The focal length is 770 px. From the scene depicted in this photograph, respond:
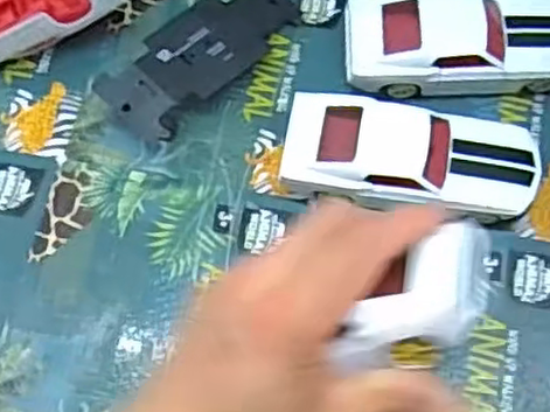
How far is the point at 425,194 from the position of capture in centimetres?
37.6

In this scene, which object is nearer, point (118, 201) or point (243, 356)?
point (243, 356)

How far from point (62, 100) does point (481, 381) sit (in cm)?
27.6

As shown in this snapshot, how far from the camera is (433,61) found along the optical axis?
0.40 meters

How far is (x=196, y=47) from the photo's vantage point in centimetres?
42.9

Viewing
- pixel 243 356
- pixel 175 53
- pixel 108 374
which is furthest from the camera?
pixel 175 53

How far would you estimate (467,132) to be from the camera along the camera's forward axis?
0.39 metres

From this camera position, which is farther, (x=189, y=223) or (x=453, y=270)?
(x=189, y=223)

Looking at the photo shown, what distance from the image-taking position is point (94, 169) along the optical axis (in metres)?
0.43

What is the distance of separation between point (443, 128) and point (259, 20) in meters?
0.13

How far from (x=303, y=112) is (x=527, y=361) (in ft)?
0.56

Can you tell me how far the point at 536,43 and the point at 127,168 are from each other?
23.2 cm

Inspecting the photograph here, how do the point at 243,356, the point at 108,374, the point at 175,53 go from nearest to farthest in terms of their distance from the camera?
the point at 243,356, the point at 108,374, the point at 175,53

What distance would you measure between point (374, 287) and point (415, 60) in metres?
0.17

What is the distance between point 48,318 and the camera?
1.306 ft

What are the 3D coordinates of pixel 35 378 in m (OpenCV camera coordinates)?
(-0.117, 0.086, 0.386)

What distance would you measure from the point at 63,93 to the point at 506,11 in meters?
0.25

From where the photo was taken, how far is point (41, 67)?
0.46 metres

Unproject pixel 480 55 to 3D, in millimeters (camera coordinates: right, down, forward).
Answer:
(109, -79, 400)

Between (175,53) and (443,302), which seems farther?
(175,53)

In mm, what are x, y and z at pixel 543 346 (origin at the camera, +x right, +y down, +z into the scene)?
(133, 69, 370)

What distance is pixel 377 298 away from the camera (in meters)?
0.28

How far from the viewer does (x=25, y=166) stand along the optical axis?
0.43 m
